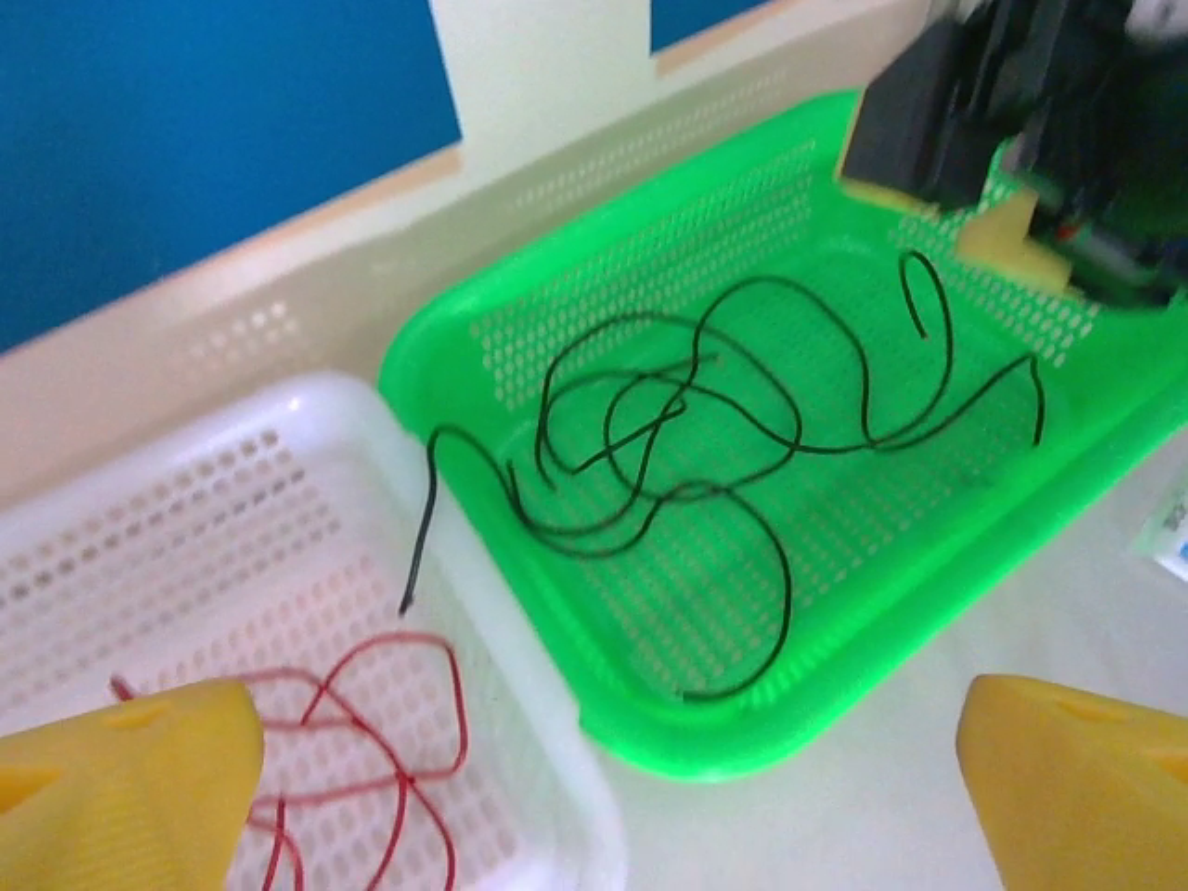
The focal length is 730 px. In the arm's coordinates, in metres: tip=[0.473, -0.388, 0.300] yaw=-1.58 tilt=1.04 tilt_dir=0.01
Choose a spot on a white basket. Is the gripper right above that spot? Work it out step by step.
White basket: pixel (242, 546)
Spot straight below the gripper: (628, 844)
Gap right in the picture ≈ -0.192 m
Gap up in the picture ≈ 0.141 m
Picture right, in the arm's axes = (cos(yaw), sin(yaw)) = (cos(-1.58), sin(-1.58)) = (-0.009, -1.000)
Picture up, in the arm's axes = (-sin(yaw), cos(yaw)) = (1.000, -0.009)
Move = gap right · picture right + gap up · picture up = -0.192 · (-0.009, -1.000) + 0.141 · (1.000, -0.009) = (0.143, 0.191) m
New position = tip + move = (0.473, -0.388) + (0.143, 0.191) = (0.616, -0.197) m
Distance to move = √(0.143² + 0.191²) = 0.239 m
Lined up (within 0.02 m)? 0.239 ≥ 0.02, so no
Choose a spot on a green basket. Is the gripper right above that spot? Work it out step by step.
Green basket: pixel (893, 537)
Spot straight below the gripper: (628, 844)
Gap right in the picture ≈ 0.146 m
Gap up in the picture ≈ 0.151 m
Picture right, in the arm's axes = (cos(yaw), sin(yaw)) = (cos(-1.58), sin(-1.58)) = (-0.009, -1.000)
Picture up, in the arm's axes = (-sin(yaw), cos(yaw)) = (1.000, -0.009)
Move = gap right · picture right + gap up · picture up = 0.146 · (-0.009, -1.000) + 0.151 · (1.000, -0.009) = (0.150, -0.147) m
New position = tip + move = (0.473, -0.388) + (0.150, -0.147) = (0.623, -0.535) m
Distance to move = √(0.150² + (-0.147)²) = 0.210 m
Lined up (within 0.02 m)? 0.210 ≥ 0.02, so no
